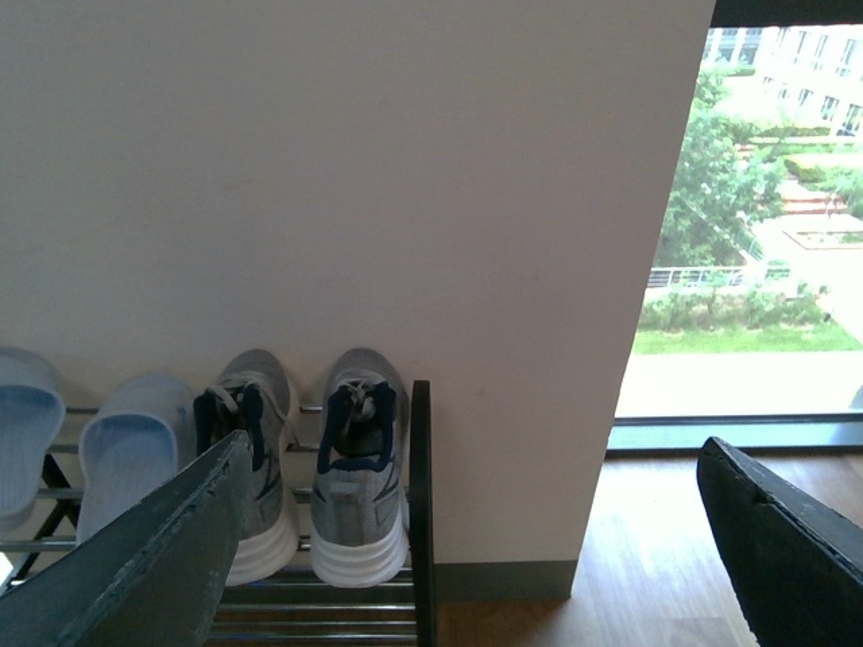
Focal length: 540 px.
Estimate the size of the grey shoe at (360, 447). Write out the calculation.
Physical span ≈ 23.2 cm
Edges: (359, 587), (361, 349)
Span in the image = √((361 − 359)² + (587 − 349)²) = 238 px
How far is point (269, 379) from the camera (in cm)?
54.2
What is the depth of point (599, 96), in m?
0.474
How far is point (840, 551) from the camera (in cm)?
7.0
